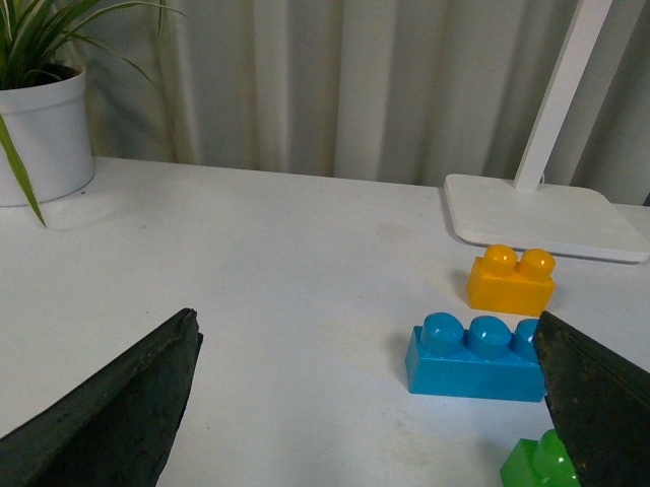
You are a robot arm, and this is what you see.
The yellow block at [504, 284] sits 29.4 centimetres from the gripper's fingertips.
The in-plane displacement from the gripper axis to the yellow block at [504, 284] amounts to 14.8 centimetres to the right and 13.8 centimetres down.
